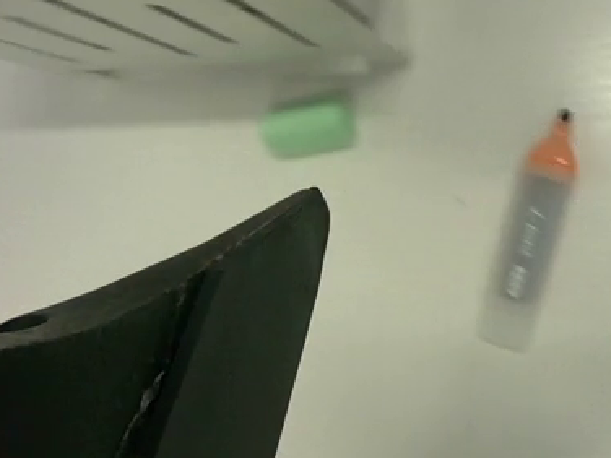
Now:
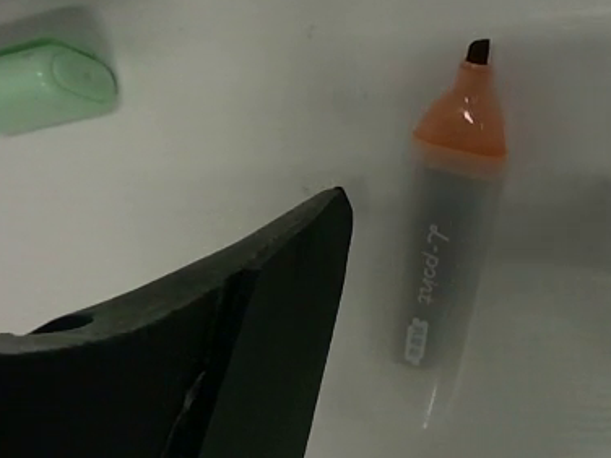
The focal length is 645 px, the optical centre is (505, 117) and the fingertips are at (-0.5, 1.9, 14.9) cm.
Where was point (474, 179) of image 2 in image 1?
[557, 181]
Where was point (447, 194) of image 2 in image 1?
[541, 190]
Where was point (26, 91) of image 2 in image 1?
[318, 127]
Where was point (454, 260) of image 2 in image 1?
[543, 231]
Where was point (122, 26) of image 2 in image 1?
[366, 103]
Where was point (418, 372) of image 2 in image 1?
[515, 303]
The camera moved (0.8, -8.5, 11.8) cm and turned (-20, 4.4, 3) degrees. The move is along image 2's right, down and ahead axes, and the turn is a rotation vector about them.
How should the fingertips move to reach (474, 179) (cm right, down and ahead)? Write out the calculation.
Match in image 1: (557, 181)
Lens distortion: small
Corrected for the turn = (557, 181) rotated by (20, -4.4, -3) degrees = (505, -49)
Parallax in y = -49 − 179 = -228 px
Pixels from centre = -49 − 117 = -166 px
Depth = (focal length × move down − pixels from centre × move ahead) ÷ parallax = (645 × (-8.5) − (-166) × 11.8) ÷ (-228) = (-5482.5 − (-1958.8)) ÷ (-228) = -3523.7 ÷ (-228) = 15.5 cm
Right of the camera = (x − centre x) × depth ÷ focal length = (474 − 505) × 15.5 ÷ 645 = -0.7 cm
Down from the camera = (y − centre y) × depth ÷ focal length = (179 − 117) × 15.5 ÷ 645 = 1.5 cm
From the fingertips = (right, down, depth) − fingertips = (-0.7, 1.5, 15.5) − (-0.5, 1.9, 14.9) = (-0.2, -0.4, 0.6) cm
Between the fingers? maybe
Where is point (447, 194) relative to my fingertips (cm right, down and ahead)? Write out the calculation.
Match in image 1: (541, 190)
Lens distortion: small
Corrected for the turn = (541, 190) rotated by (20, -4.4, -3) degrees = (489, -39)
Parallax in y = -39 − 194 = -233 px
Pixels from centre = -39 − 117 = -156 px
Depth = (focal length × move down − pixels from centre × move ahead) ÷ parallax = (645 × (-8.5) − (-156) × 11.8) ÷ (-233) = (-5482.5 − (-1840.8)) ÷ (-233) = -3641.7 ÷ (-233) = 15.6 cm
Right of the camera = (x − centre x) × depth ÷ focal length = (447 − 505) × 15.6 ÷ 645 = -1.4 cm
Down from the camera = (y − centre y) × depth ÷ focal length = (194 − 117) × 15.6 ÷ 645 = 1.9 cm
From the fingertips = (right, down, depth) − fingertips = (-1.4, 1.9, 15.6) − (-0.5, 1.9, 14.9) = (-0.9, 0.0, 0.7) cm
Between the fingers? yes
